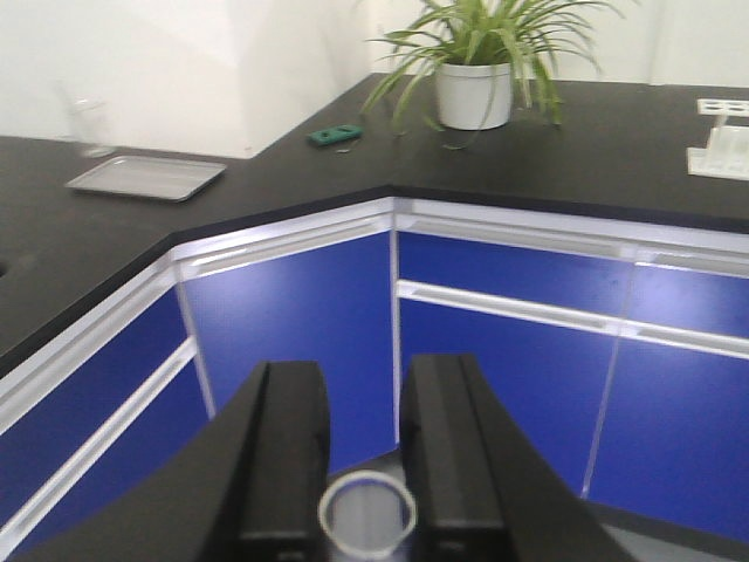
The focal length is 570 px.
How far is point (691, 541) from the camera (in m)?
1.157
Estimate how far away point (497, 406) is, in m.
0.100
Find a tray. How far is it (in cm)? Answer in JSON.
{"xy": [142, 176], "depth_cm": 101.4}
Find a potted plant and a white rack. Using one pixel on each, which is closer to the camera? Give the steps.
Potted plant: pixel (482, 47), depth ≈ 106.7 cm
White rack: pixel (723, 158), depth ≈ 91.8 cm
Depths: 91.8 < 106.7
Closer to the camera: white rack
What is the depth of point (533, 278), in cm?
97.4
